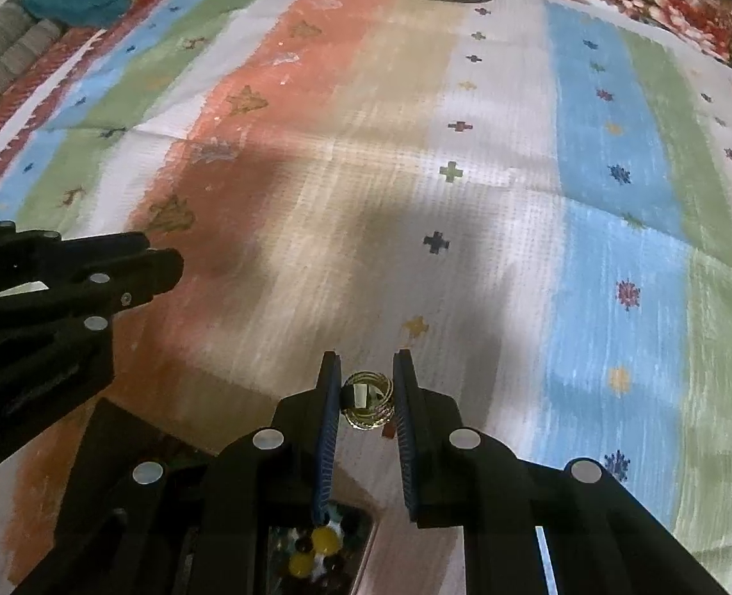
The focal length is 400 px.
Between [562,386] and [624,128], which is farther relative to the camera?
[624,128]

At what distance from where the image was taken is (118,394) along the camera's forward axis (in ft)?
0.700

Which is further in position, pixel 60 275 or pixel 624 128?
pixel 624 128

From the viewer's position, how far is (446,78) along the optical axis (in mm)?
322

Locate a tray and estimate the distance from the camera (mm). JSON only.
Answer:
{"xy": [348, 588], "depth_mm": 168}

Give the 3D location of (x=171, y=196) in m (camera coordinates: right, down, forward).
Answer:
(-0.154, -0.078, 0.278)

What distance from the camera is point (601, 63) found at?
340 millimetres

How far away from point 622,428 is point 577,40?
0.441 meters

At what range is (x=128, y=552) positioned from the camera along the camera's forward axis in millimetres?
48

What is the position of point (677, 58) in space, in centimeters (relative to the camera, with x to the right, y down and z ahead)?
(46.1, -34.3, 36.0)

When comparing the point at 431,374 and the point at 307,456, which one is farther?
the point at 431,374

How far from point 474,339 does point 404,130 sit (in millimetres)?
174

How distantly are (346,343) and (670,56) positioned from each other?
1.968 feet

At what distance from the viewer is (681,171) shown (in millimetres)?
273

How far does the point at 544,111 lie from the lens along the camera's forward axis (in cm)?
30.2

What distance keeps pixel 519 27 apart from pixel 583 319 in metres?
0.367

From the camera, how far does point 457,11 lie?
37.7 cm

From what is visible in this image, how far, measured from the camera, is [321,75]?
332mm
